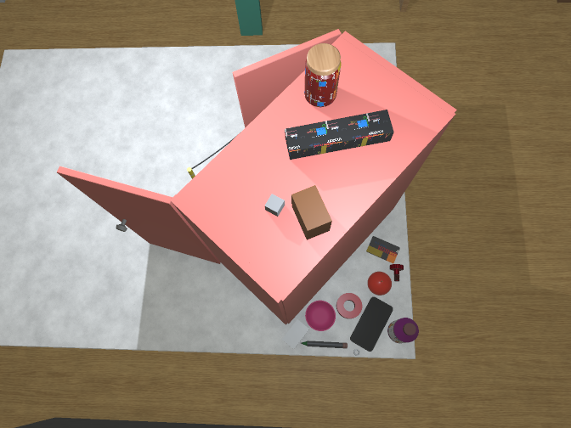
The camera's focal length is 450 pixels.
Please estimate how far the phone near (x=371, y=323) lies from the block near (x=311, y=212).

0.67m.

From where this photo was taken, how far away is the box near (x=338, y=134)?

0.81m.

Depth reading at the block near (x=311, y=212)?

0.74m.

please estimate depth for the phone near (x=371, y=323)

1.29m.

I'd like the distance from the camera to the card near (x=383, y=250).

1.36m.

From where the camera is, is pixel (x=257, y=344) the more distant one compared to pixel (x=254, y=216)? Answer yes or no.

Yes.

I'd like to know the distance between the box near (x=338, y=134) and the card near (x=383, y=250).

0.64m.

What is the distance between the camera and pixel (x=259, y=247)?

0.79m.

